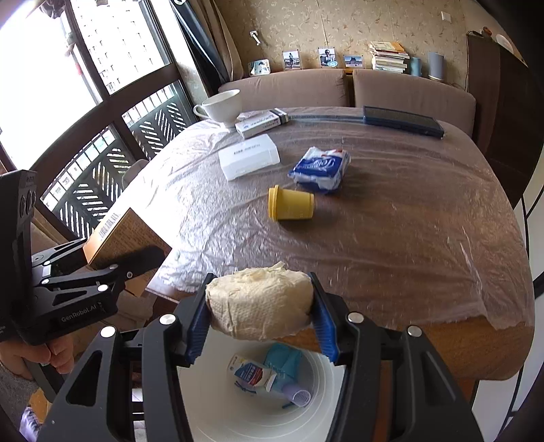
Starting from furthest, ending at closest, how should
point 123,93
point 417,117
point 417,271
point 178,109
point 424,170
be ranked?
point 178,109 > point 123,93 > point 417,117 > point 424,170 > point 417,271

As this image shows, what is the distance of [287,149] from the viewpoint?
30.3 cm

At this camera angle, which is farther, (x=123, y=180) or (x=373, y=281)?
(x=123, y=180)

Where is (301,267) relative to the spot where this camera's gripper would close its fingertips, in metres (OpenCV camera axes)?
(0.034, -0.002, 0.052)

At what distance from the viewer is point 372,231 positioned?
7.16 inches

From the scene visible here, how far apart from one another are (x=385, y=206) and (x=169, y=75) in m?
1.69

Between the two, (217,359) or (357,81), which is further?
(357,81)

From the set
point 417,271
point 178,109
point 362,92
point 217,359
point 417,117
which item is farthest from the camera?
point 178,109

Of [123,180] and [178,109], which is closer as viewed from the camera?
[123,180]

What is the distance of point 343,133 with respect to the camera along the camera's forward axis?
0.30 metres

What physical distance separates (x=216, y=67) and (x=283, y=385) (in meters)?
1.80

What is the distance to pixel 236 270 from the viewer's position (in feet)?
0.65

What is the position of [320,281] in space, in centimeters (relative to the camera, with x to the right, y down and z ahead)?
(5.0, 4.4, 16.8)

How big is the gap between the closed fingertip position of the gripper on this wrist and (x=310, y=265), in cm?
6.6

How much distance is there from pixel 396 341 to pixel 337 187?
0.636 ft

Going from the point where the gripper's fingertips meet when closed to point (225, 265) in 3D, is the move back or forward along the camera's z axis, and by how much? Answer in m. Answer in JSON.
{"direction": "forward", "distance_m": 0.075}

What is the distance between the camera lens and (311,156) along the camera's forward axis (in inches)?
9.40

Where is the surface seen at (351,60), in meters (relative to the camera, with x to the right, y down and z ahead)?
(0.646, -1.211, 1.029)

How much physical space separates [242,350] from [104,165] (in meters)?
1.30

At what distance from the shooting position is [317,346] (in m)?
0.14

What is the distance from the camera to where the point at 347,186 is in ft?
0.74

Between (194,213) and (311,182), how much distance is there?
0.15m

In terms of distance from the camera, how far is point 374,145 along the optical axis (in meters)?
0.26

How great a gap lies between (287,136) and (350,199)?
0.581ft

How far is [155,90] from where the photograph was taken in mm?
1089

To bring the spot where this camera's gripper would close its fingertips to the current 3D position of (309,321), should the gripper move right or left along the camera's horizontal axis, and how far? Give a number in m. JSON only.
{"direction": "right", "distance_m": 0.022}

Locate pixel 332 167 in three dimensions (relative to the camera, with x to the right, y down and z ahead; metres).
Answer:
(0.074, -0.065, 0.206)
